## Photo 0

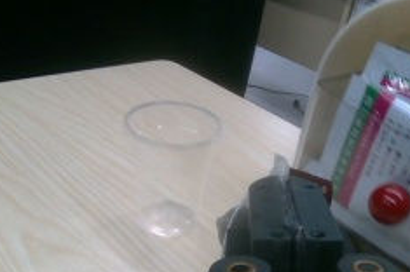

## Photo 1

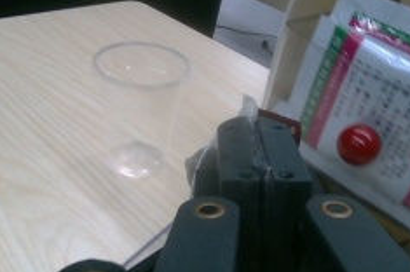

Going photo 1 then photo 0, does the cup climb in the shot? no
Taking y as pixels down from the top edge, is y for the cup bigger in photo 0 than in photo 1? yes
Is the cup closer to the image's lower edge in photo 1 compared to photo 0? no
